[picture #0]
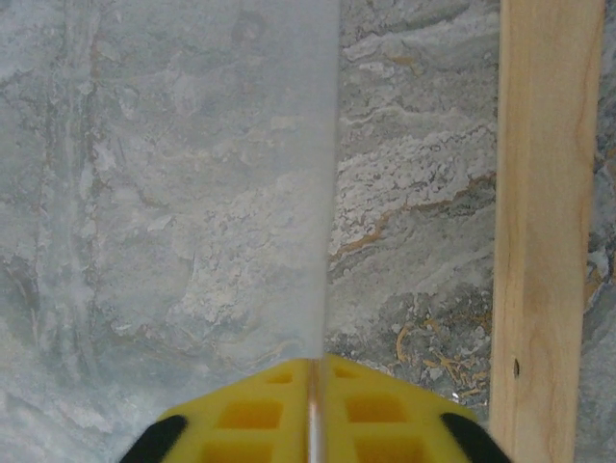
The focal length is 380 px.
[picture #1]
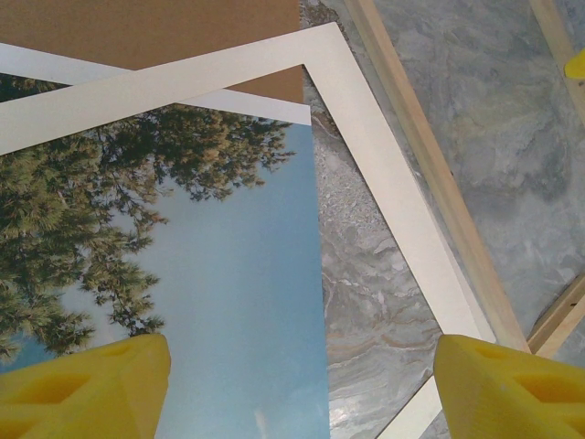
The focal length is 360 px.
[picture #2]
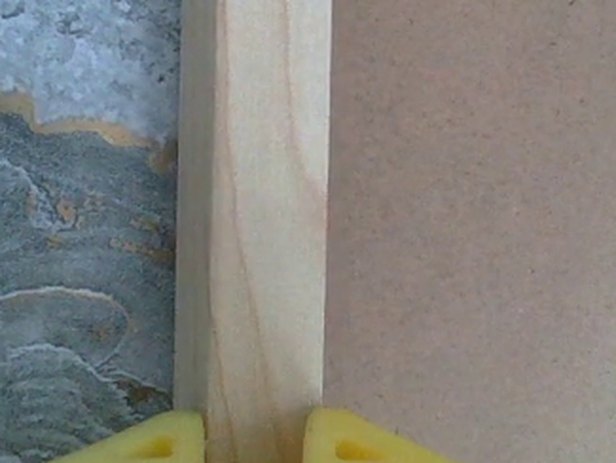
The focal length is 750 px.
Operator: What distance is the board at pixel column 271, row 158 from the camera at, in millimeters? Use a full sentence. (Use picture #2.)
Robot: The camera depth at the board at pixel column 271, row 158 is 87 millimetres.
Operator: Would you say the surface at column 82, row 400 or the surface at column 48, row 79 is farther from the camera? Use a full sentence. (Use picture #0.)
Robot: Of the surface at column 82, row 400 and the surface at column 48, row 79, the camera is farther from the surface at column 82, row 400.
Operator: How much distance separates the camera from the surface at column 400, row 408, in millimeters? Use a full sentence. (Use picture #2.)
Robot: The surface at column 400, row 408 is at a depth of 113 millimetres.
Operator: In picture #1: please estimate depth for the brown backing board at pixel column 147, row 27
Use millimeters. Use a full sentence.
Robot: The brown backing board at pixel column 147, row 27 appears at a camera distance of 221 millimetres.
